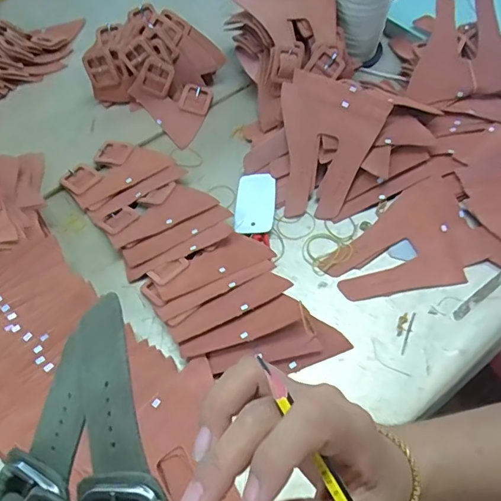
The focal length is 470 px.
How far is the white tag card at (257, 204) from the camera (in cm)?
63.3
